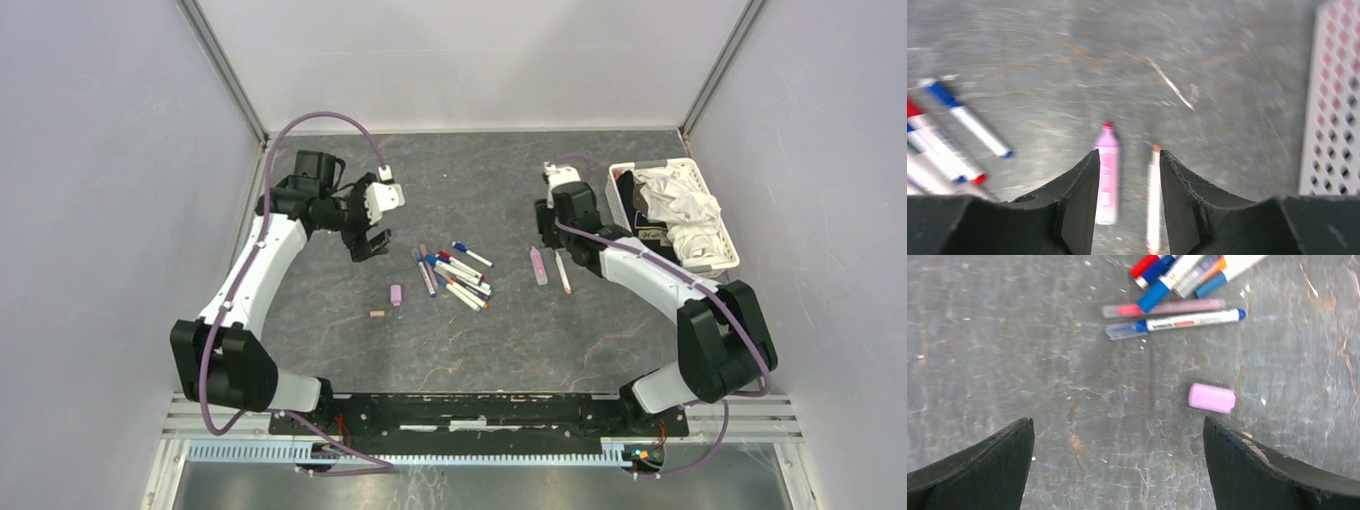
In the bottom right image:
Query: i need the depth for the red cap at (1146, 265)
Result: 0.297 metres
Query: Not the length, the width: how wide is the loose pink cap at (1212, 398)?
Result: 0.023 metres
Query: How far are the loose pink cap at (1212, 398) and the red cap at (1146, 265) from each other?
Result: 0.143 metres
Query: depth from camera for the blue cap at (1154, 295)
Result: 0.284 metres
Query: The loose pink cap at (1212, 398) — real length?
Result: 0.043 metres
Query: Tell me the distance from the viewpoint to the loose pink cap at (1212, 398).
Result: 0.288 metres
